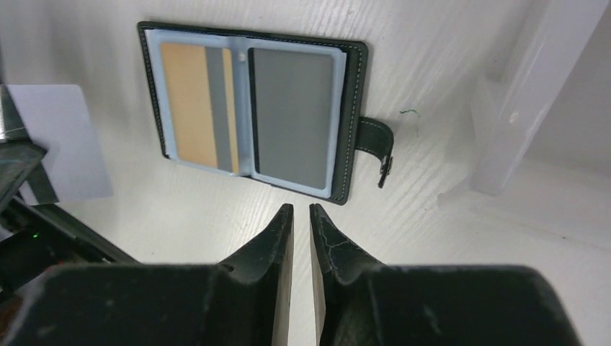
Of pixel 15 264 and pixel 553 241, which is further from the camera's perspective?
pixel 15 264

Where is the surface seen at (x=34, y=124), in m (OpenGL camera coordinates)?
(-0.165, 0.030, -0.189)

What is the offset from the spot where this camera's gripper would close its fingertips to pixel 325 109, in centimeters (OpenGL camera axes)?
(1.4, 5.4, -3.0)

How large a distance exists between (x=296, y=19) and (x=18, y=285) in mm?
460

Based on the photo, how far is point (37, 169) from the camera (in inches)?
7.95

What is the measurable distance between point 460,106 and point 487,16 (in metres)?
0.042

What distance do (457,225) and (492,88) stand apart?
8.6cm

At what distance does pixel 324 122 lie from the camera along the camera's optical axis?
0.184 meters

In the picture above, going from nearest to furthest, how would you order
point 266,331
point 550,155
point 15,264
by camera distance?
point 266,331 < point 550,155 < point 15,264

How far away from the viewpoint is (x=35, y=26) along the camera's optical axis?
0.260 meters

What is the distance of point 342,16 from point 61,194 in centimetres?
21.8

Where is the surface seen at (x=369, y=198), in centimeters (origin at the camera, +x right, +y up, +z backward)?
(4.3, -1.6, -20.8)

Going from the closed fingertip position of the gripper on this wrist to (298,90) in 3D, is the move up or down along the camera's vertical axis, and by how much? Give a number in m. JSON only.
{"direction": "up", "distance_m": 0.065}

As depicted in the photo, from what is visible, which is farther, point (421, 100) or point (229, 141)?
point (229, 141)

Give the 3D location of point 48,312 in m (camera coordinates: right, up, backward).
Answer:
(-0.026, -0.014, -0.031)

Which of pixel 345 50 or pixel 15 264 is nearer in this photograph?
pixel 345 50

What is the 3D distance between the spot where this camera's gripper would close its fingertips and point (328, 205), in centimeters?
7.6

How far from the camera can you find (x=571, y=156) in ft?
0.497

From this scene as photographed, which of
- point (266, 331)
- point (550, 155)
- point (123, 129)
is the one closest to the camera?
point (266, 331)

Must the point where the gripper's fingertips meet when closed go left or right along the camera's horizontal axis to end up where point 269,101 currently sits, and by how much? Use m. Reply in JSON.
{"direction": "left", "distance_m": 0.019}

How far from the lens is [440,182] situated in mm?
183

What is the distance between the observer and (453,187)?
7.15 inches

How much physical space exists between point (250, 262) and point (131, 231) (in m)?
0.326

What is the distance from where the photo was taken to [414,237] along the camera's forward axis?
0.207 m

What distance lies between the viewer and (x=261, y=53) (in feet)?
0.589

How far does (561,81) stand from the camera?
78 mm

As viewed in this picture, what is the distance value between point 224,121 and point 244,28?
0.060 metres
